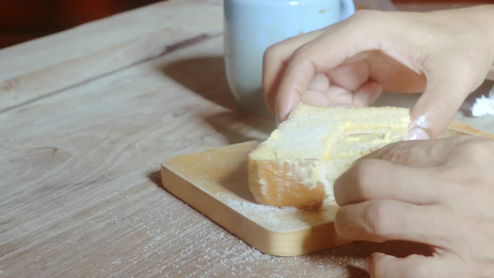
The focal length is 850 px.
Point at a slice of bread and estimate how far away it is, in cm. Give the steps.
Position in the image: (319, 151)
Edge pixels: (249, 188), (405, 108)
Size in the image = sqrt((405 - 249)^2 + (188 - 108)^2) = 175 px
Actual size ≈ 9.5 cm
Distance from the camera = focal length * actual size / size in the image = 850 * 9.5 / 175 = 46.1 cm
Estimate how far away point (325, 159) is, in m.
0.454
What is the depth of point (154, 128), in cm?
59.4
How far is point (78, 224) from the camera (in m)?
0.472
